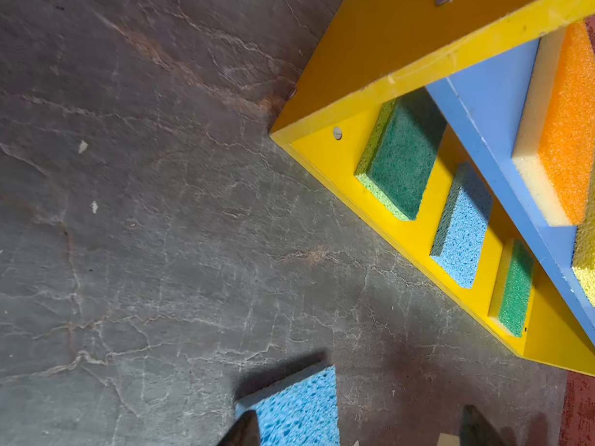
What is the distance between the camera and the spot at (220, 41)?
23.6 centimetres
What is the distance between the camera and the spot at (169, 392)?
20.9 centimetres
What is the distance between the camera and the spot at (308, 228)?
26.5 centimetres
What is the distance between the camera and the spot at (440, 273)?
34.0 centimetres
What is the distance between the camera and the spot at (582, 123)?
18.2 centimetres
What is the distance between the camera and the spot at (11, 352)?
17.7 centimetres
